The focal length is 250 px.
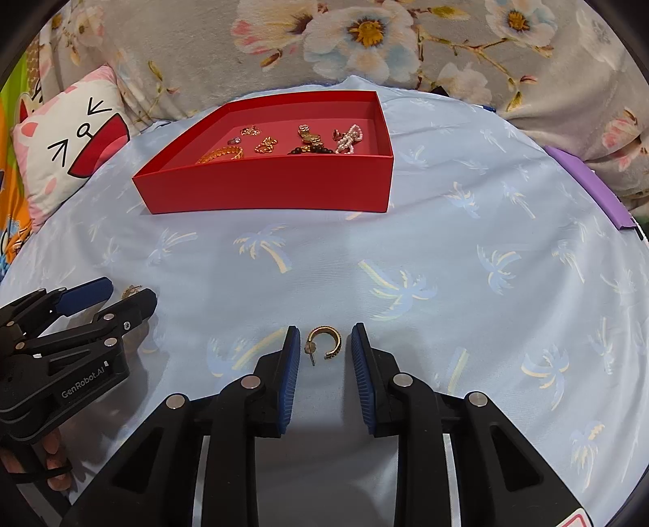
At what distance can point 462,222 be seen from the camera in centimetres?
18.0

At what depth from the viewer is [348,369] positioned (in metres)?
0.116

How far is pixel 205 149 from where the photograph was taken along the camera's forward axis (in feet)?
0.967

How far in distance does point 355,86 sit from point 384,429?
0.490 m

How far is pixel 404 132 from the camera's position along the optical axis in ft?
0.951

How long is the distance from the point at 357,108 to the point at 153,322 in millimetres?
371

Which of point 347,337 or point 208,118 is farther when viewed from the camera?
point 208,118

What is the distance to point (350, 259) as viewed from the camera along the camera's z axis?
0.162 m

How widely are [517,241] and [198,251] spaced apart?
26.1cm

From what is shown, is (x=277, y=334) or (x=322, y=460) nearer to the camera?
(x=322, y=460)

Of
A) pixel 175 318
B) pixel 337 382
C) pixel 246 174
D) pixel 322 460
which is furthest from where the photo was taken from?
pixel 246 174

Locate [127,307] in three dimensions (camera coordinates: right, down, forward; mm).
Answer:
(-117, 21, 113)

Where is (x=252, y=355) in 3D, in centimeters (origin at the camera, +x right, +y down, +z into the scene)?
(-3.9, 4.3, 12.3)

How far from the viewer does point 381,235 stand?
17.5 cm

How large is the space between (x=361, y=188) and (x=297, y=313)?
0.101m

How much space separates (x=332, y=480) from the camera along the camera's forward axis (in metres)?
0.081

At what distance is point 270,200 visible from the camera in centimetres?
19.3

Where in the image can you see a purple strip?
(596, 190)
